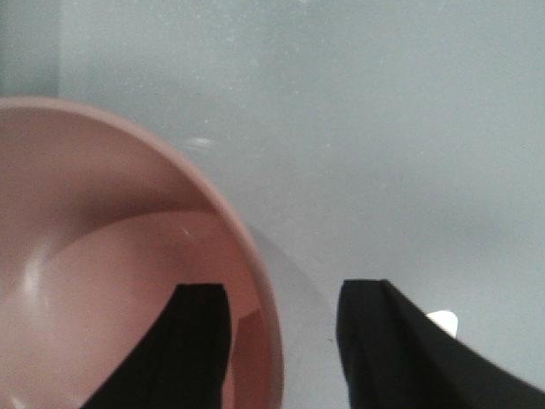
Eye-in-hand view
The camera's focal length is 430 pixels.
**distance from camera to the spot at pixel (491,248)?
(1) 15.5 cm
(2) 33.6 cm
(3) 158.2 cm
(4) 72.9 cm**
(1) 15.5 cm

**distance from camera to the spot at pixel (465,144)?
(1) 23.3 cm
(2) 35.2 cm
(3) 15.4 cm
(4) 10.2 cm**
(3) 15.4 cm

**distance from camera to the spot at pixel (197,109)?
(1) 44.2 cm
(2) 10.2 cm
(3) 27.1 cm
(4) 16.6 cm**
(4) 16.6 cm

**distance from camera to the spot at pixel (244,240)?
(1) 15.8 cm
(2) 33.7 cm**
(1) 15.8 cm

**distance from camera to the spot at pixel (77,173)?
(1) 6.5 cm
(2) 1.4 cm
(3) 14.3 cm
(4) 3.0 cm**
(3) 14.3 cm

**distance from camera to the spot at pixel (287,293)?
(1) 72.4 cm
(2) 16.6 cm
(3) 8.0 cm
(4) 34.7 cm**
(2) 16.6 cm

